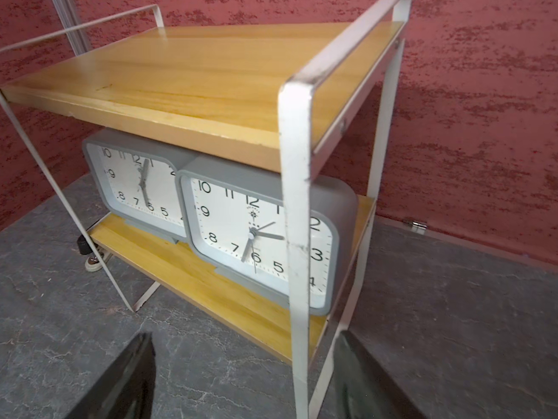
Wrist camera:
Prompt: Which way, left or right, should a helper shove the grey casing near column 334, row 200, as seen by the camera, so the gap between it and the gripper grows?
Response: right

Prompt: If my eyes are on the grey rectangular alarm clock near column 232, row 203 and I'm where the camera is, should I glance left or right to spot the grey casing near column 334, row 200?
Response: right

